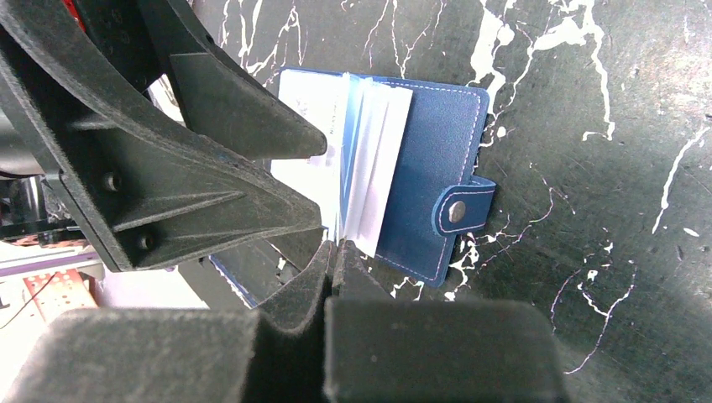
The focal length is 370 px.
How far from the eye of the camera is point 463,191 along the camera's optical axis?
15.6 centimetres

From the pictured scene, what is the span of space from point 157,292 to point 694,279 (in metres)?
0.547

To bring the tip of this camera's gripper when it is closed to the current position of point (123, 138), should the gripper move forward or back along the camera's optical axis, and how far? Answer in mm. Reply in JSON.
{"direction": "back", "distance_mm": 24}

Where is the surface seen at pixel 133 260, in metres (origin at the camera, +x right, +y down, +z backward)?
(-0.088, 0.022, -0.142)

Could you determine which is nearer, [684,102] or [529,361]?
[529,361]

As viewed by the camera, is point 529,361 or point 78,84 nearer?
point 529,361

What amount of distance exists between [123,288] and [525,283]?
2.119ft

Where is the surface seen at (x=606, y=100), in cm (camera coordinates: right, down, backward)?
(9.9, -4.1, -14.2)

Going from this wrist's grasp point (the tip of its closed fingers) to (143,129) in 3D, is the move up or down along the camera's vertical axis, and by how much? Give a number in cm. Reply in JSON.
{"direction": "up", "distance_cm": 4.2}

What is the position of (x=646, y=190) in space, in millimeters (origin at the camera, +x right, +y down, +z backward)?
(110, -6, -137)

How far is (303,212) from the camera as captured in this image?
0.513 ft

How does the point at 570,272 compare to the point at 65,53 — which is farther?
the point at 570,272

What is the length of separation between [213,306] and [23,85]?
32.2cm

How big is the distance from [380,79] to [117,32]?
12.8 cm

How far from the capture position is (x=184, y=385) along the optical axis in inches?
1.15

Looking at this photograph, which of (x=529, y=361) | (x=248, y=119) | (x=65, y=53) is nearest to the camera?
(x=529, y=361)

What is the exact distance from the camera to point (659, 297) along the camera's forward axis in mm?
138

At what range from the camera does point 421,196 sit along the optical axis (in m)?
0.193

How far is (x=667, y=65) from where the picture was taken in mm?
129

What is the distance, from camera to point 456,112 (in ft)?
0.589

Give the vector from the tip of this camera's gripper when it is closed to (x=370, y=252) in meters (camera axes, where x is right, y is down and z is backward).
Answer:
(0.016, 0.011, -0.069)

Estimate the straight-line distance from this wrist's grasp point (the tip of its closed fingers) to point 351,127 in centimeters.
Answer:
8.0

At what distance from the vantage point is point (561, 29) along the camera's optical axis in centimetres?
15.0

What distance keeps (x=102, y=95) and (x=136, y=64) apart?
0.058m

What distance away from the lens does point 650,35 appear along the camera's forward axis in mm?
132

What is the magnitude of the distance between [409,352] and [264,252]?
29.7 centimetres

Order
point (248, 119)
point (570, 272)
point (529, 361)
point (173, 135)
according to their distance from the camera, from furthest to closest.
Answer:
point (248, 119) → point (570, 272) → point (173, 135) → point (529, 361)
